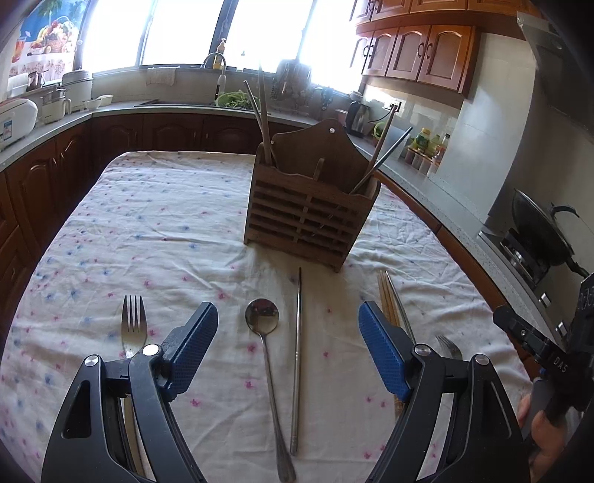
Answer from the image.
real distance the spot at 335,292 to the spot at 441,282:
24.1 centimeters
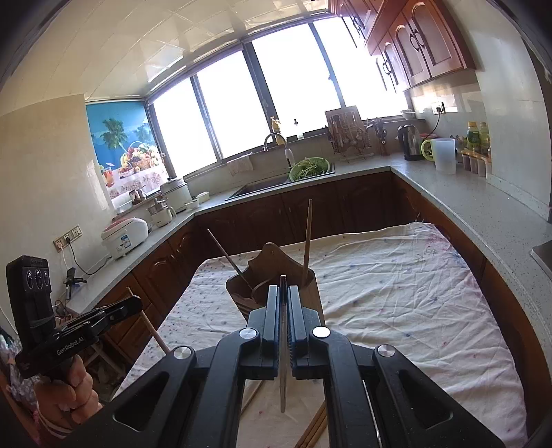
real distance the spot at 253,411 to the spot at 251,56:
237.7 centimeters
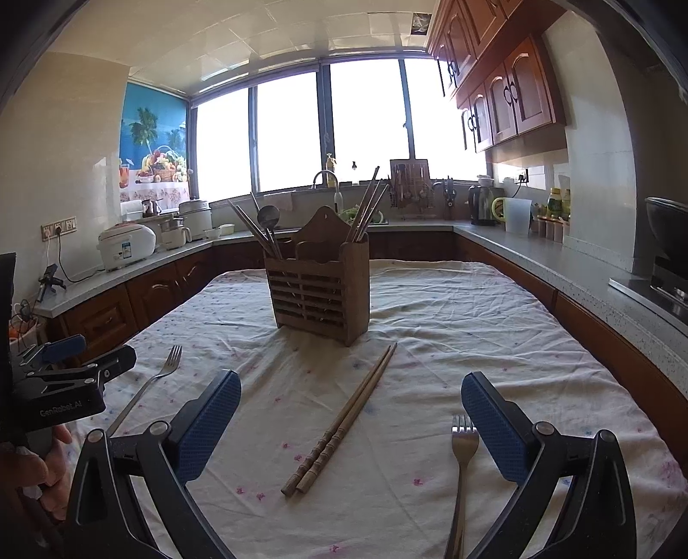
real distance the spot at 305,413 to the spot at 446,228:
127.6 centimeters
